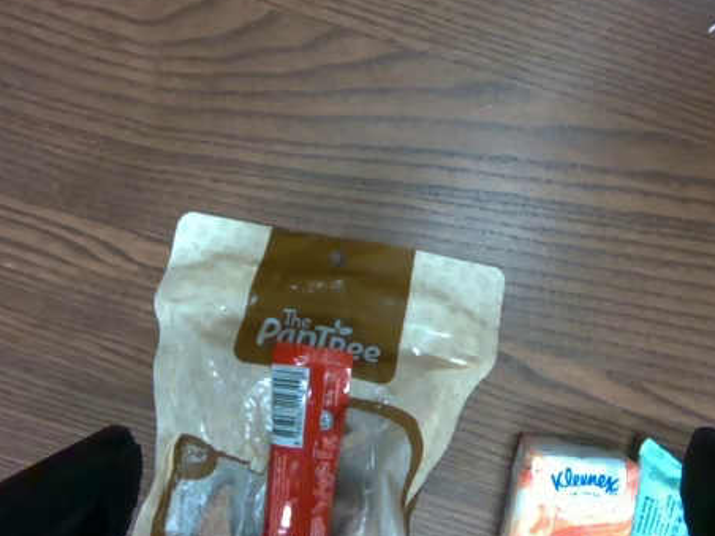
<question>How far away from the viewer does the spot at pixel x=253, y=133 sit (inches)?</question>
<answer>approximately 9.8 in</answer>
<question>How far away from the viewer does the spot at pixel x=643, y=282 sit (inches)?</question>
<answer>approximately 9.3 in</answer>
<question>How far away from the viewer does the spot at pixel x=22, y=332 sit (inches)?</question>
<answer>approximately 10.1 in</answer>
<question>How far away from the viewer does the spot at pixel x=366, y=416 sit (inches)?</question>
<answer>approximately 8.5 in</answer>
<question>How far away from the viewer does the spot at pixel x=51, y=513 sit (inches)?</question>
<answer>approximately 2.8 in</answer>
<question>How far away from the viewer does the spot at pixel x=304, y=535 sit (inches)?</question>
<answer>approximately 8.3 in</answer>
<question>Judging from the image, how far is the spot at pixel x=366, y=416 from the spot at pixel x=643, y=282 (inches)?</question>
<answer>approximately 5.8 in</answer>
